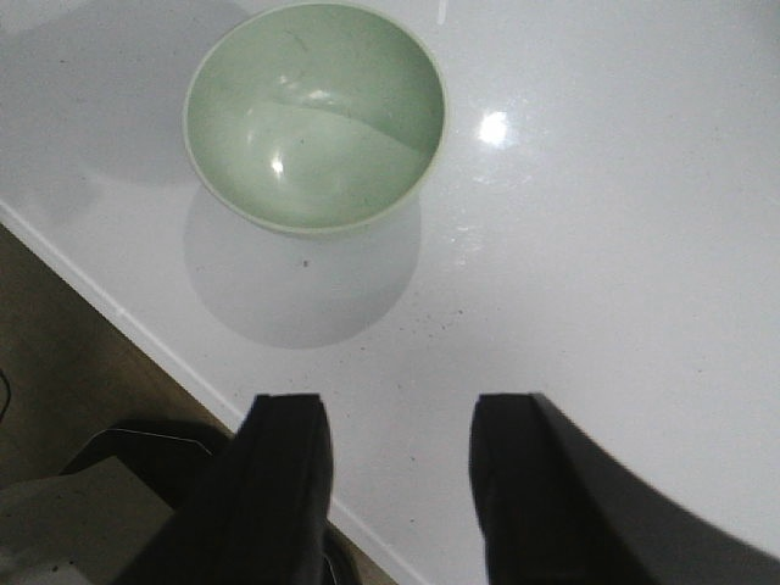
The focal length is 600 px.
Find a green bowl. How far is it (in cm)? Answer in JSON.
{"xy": [315, 102], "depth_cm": 37.0}
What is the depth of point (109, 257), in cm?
34.5
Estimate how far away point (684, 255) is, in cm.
34.2
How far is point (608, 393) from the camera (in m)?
0.318
